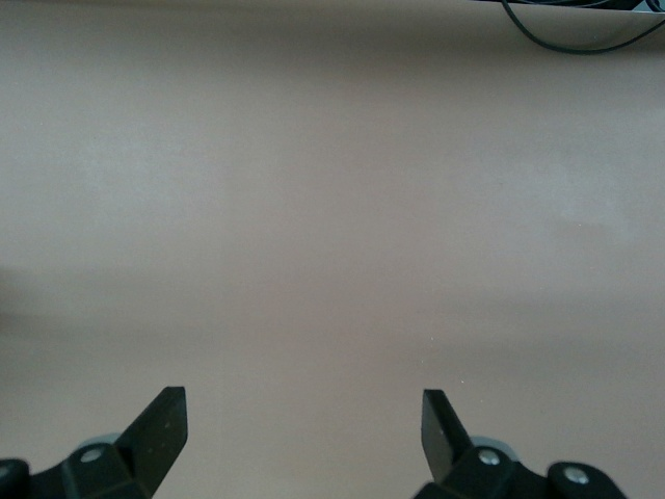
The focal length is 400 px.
Where along the depth axis is point 139,229, counting from the camera?
[A] 1.043 m
[B] 0.564 m
[B]
Depth to point 440,53, please.
[A] 0.798 m
[B] 1.165 m
[C] 0.546 m
[C]
Work out how far point 160,245 is from the camera's viewpoint.
[A] 0.566 m
[B] 0.341 m
[C] 0.206 m
[D] 0.938 m
[A]
Depth reading at point 254,113?
[A] 0.860 m
[B] 0.552 m
[B]
How far is point 440,53 away from point 414,93?
[A] 0.119 m
[B] 0.221 m
[C] 0.064 m
[C]
From the camera, how far is point 414,93?
[A] 2.494 m
[B] 1.171 m
[C] 0.258 m
[D] 0.550 m
[D]
how far is it point 488,382 to point 160,245
[A] 1.096 m
[B] 0.509 m
[B]
Where along the depth axis is point 79,307, counting from the camera?
[A] 0.324 m
[B] 0.573 m
[B]
